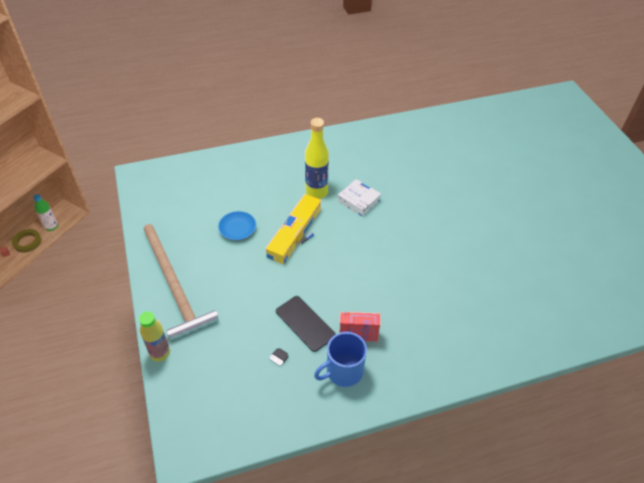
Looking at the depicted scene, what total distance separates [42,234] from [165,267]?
4.907 feet

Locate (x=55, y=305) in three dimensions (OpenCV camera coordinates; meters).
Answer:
(-1.056, 0.254, 2.401)

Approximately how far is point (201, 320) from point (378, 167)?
0.662 m

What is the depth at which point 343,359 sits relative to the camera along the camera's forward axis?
127.0cm

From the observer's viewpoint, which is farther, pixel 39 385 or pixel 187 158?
pixel 39 385

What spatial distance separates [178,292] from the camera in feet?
4.424

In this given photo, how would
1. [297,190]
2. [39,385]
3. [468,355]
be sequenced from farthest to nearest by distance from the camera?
1. [39,385]
2. [297,190]
3. [468,355]

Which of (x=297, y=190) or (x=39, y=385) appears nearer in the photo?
(x=297, y=190)

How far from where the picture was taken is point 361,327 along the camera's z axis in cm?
126.2

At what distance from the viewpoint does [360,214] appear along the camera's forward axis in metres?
1.535

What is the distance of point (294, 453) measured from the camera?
115.4 cm

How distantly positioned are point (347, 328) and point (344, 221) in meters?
0.348

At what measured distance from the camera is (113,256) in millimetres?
2565

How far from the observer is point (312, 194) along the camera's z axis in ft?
5.126

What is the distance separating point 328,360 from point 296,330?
14.3cm

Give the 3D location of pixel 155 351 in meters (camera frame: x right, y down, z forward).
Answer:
(-0.340, 0.225, 1.234)

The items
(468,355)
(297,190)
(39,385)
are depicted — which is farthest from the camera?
(39,385)

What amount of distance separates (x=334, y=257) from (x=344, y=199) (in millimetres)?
173

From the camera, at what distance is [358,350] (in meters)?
1.248

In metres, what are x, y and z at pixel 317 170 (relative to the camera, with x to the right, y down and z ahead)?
(-0.011, -0.176, 1.494)

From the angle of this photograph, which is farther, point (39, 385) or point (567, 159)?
point (39, 385)

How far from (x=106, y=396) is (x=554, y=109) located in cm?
179.4

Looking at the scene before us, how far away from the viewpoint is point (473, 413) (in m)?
2.135
